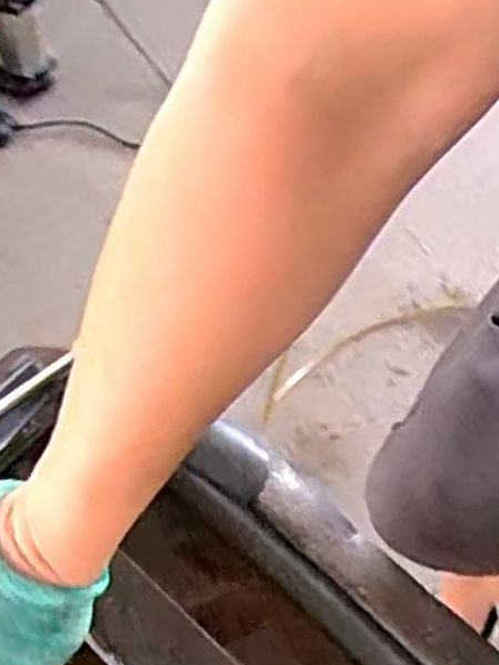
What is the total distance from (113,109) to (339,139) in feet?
4.725

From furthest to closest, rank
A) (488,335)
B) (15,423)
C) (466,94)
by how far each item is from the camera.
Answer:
(488,335), (15,423), (466,94)

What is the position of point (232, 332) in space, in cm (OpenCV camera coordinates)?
(-0.7, 0.1, 32.9)

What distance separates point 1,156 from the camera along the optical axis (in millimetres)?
1599

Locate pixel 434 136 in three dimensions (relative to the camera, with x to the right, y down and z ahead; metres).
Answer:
(0.060, -0.063, 0.301)

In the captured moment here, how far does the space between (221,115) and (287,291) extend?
71 millimetres

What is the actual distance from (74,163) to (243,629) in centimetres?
117.4

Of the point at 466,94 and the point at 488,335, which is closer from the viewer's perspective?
the point at 466,94

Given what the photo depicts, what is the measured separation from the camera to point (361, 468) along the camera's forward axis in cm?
139.7

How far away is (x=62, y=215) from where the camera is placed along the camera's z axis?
166.2 centimetres

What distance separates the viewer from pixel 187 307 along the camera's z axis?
1.036 ft

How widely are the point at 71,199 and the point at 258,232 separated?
1.396m

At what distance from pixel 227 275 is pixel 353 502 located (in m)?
1.110

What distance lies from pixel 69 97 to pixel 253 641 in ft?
4.075

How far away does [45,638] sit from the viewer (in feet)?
1.262

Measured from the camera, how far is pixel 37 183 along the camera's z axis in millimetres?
1628

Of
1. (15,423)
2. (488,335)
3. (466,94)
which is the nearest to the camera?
(466,94)

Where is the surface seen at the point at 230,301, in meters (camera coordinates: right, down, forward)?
(-0.007, -0.010, 0.320)

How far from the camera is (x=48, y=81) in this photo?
1627mm

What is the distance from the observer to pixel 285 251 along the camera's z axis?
0.314 meters

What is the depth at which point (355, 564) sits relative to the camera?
1.605 ft
